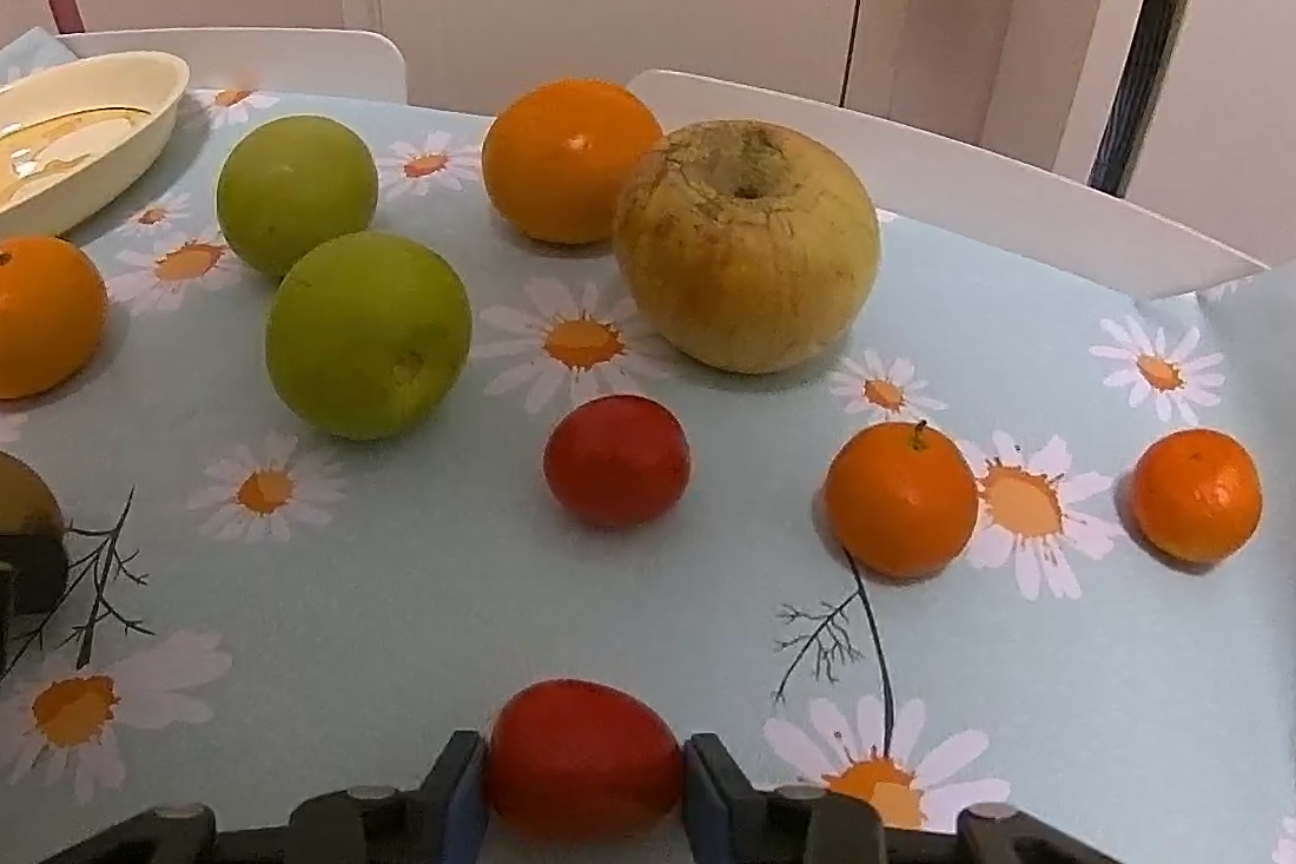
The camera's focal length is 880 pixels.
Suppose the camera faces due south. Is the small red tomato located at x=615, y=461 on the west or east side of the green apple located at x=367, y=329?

west

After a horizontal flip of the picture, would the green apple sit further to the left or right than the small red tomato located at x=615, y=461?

right

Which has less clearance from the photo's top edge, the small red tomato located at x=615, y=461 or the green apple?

the green apple

